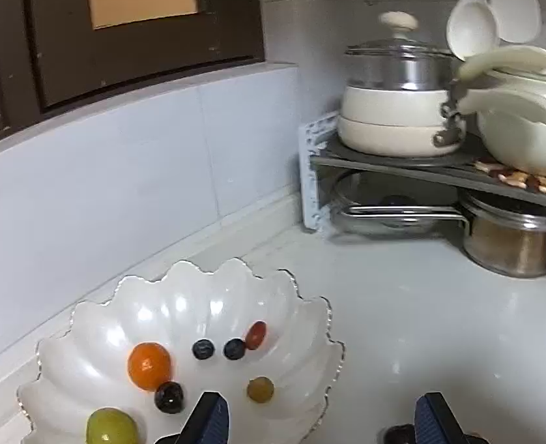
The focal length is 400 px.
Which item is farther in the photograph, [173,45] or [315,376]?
[173,45]

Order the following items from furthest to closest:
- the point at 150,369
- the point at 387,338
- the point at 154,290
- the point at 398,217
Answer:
the point at 398,217 → the point at 154,290 → the point at 387,338 → the point at 150,369

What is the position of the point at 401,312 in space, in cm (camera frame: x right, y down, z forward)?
(14.1, 9.8, 41.7)

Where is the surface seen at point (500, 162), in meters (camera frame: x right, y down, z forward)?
(0.285, -0.088, 0.452)

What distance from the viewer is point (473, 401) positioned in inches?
11.46

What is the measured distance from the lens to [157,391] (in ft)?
1.04

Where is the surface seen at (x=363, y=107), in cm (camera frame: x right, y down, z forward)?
(11.0, -14.8, 48.5)

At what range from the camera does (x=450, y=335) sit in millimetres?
372

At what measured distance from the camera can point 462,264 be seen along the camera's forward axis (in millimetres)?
488

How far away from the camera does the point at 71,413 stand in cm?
30.4

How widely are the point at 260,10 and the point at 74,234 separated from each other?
0.44m

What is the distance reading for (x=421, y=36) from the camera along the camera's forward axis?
489 mm

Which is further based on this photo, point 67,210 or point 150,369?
point 67,210

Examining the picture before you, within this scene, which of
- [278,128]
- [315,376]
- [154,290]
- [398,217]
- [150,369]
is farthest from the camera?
[278,128]

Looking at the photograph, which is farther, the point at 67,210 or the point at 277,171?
the point at 277,171

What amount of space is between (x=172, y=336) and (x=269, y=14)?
0.49 metres

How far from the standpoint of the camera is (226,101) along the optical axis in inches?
19.95

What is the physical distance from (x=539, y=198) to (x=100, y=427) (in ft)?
1.58

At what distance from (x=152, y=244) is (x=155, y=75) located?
8.73 inches

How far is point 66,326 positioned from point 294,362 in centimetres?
26.4

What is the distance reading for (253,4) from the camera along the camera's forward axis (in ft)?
1.88

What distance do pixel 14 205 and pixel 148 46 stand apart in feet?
0.86

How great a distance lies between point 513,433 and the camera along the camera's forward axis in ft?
0.82
